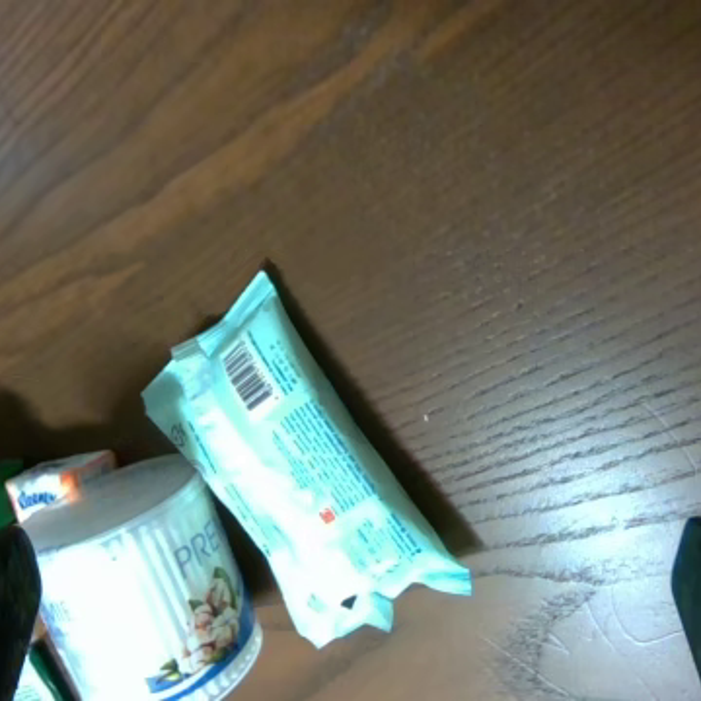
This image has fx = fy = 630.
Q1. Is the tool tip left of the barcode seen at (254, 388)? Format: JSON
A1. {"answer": false}

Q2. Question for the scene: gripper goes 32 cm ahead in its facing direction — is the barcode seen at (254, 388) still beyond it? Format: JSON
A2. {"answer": false}

